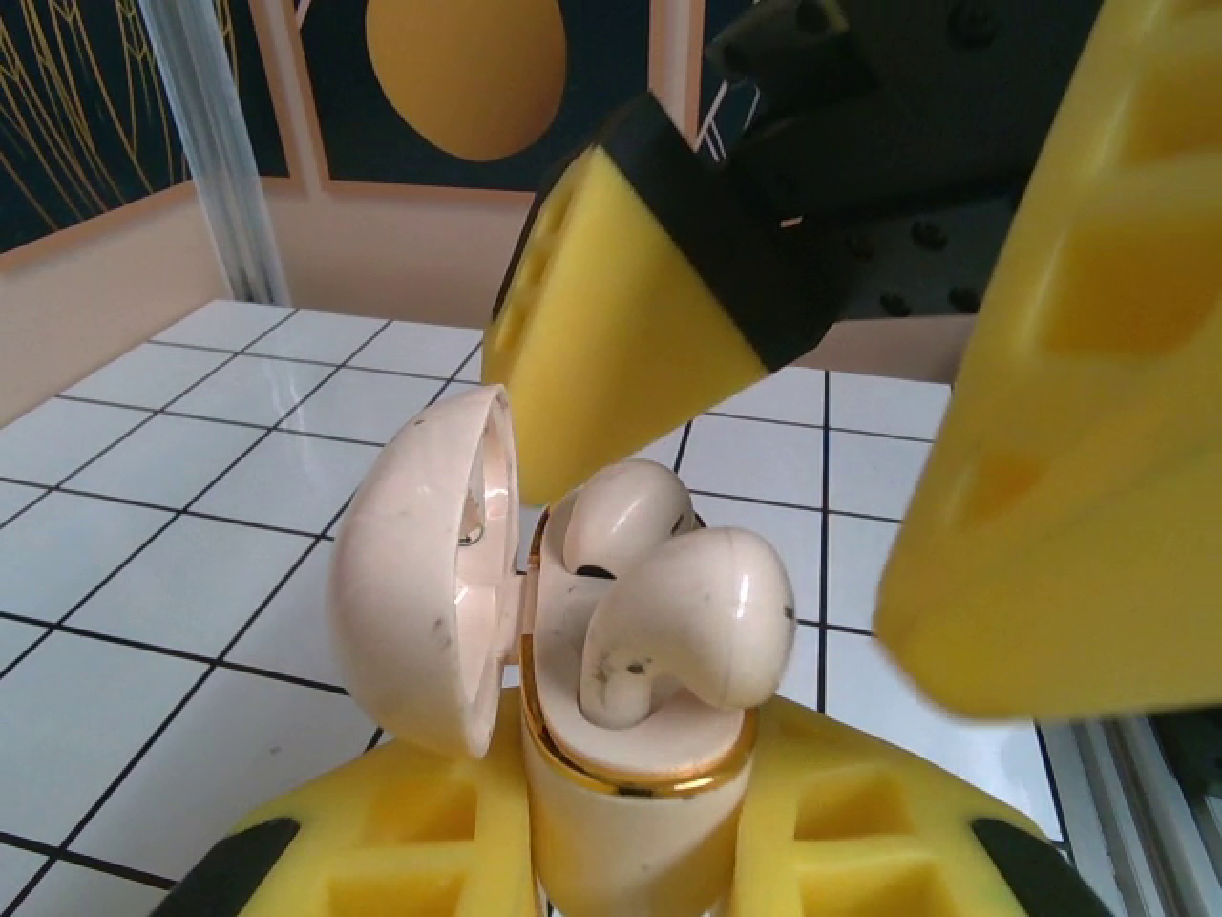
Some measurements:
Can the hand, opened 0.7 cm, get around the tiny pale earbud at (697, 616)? No.
